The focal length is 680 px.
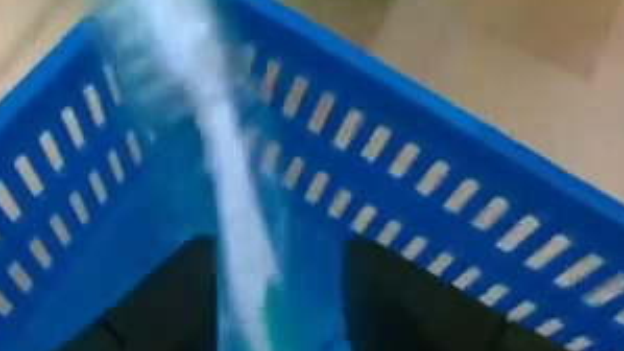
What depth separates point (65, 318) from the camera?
157mm

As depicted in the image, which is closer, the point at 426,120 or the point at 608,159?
the point at 426,120

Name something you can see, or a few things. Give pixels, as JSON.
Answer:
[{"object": "clear wrapper", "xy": [199, 105]}]

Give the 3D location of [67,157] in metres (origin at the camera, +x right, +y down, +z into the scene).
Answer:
(-0.054, -0.004, 0.143)

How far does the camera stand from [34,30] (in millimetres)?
193

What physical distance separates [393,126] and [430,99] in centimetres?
1.0

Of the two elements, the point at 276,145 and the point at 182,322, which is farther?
the point at 276,145

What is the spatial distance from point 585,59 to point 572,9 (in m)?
0.021

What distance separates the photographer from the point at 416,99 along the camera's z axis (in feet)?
0.454

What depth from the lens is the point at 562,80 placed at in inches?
8.85

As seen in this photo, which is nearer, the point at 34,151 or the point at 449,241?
the point at 34,151

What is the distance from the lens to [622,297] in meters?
0.148

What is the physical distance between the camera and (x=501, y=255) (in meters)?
0.158

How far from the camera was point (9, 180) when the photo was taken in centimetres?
12.7

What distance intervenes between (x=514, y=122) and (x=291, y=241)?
0.269ft

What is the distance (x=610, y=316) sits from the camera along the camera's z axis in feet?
0.505

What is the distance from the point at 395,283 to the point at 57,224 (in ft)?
0.320

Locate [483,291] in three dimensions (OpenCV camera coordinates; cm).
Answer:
(4.0, 2.8, 16.9)
